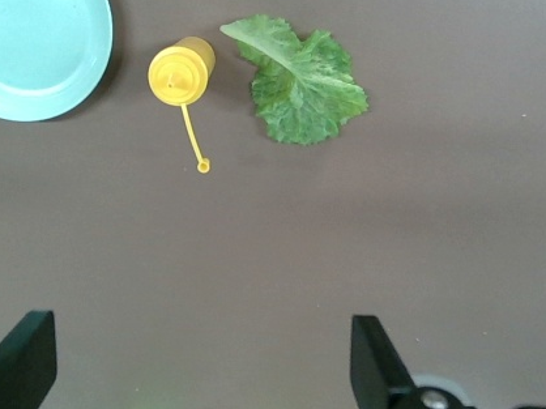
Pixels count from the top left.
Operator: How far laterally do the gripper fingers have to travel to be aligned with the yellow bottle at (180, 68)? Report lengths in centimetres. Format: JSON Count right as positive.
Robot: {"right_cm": -3.3}
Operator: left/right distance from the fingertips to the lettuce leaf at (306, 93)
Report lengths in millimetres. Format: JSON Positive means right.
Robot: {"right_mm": 83}
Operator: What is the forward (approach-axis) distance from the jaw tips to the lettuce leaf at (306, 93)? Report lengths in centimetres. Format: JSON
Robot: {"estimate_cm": 37.5}
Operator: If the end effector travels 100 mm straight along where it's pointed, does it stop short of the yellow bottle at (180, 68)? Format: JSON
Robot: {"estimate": true}
